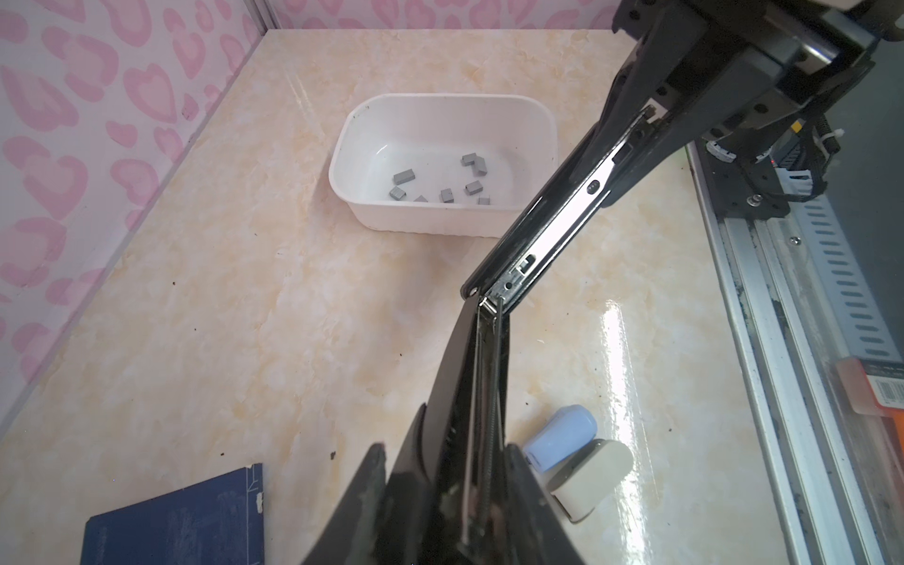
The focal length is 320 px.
**Question:** Report the 3D vector pointing from the gripper's fingertips to the staples. Axes: x forward, y left, z up. Units: millimetres.
**Answer:** (319, 46, 180)

